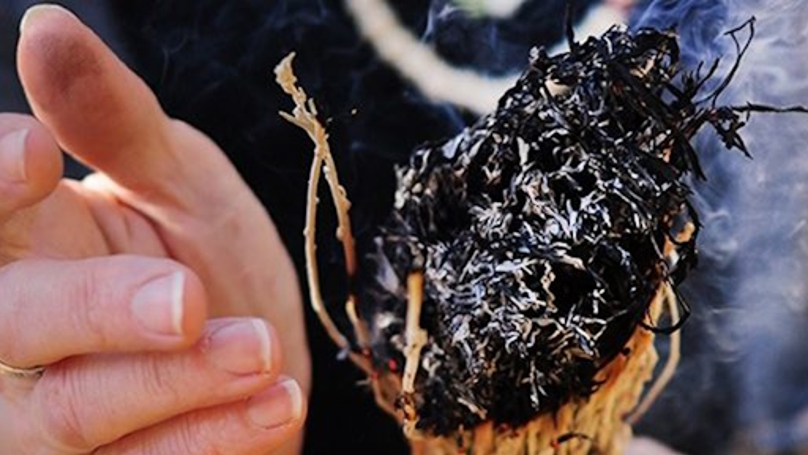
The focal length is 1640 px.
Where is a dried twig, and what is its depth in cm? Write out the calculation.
Location: (338, 198)
Edges: (294, 56), (351, 349)
Size in pixels = √((351 - 294)² + (349 - 56)²) = 298 px
Actual size ≈ 6.1 cm
Distance from the camera = focal length · actual size / size in pixels = 1640 · 6.1 / 298 = 33.6 cm
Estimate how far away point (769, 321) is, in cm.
36.9
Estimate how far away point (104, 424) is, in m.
0.327
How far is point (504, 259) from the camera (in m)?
0.319
